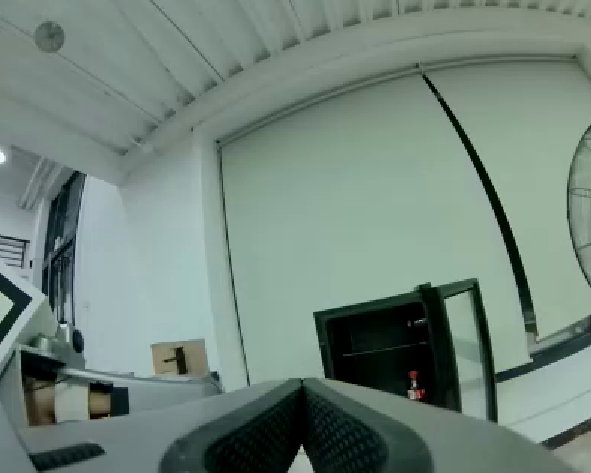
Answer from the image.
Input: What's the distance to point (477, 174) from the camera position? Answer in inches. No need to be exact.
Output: around 45 inches
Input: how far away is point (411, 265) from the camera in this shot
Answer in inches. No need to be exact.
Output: around 46 inches
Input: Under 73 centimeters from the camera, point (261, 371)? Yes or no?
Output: no
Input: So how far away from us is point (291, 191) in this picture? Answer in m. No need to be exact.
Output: around 1.58 meters
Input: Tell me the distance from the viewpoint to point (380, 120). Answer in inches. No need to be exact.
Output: around 59 inches
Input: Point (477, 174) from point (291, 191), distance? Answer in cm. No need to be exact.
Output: around 120 centimeters
